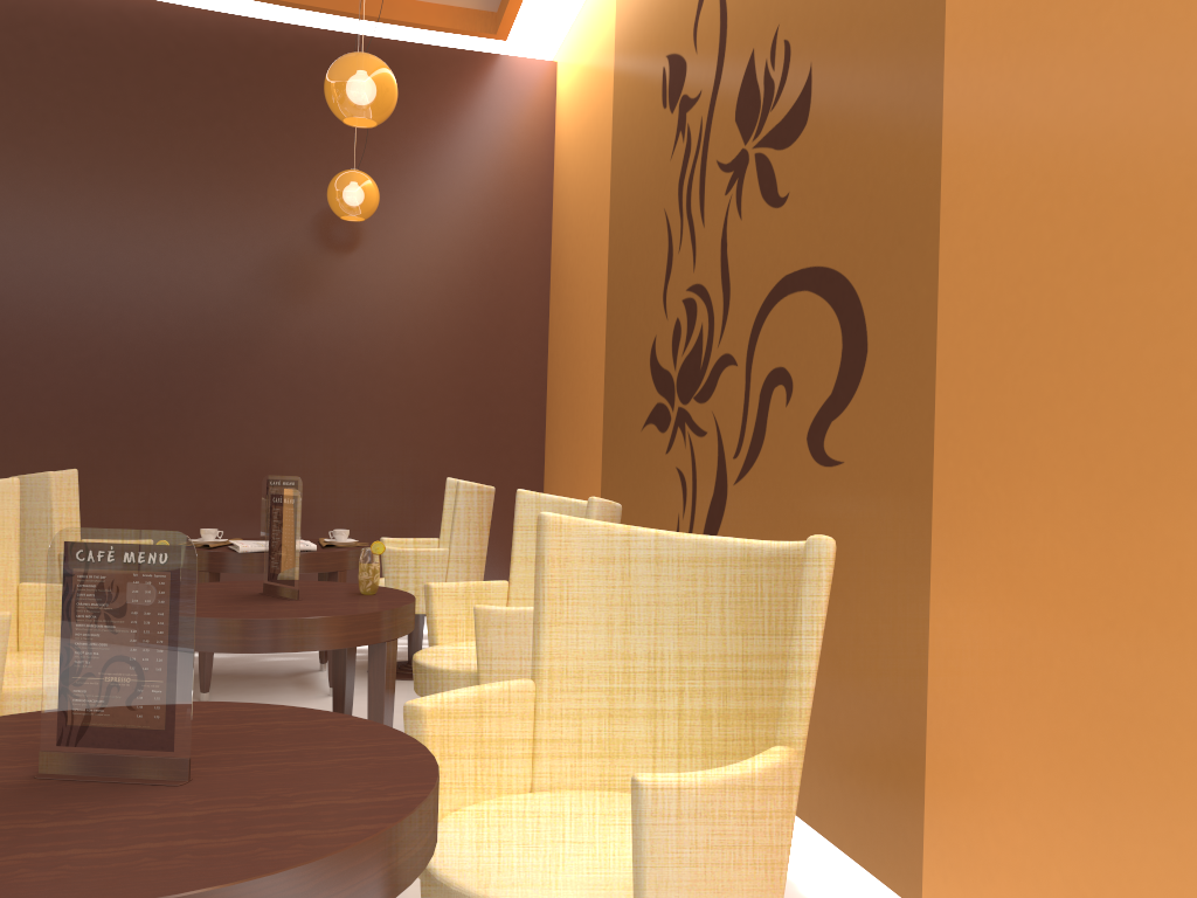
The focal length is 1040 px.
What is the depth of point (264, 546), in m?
4.766
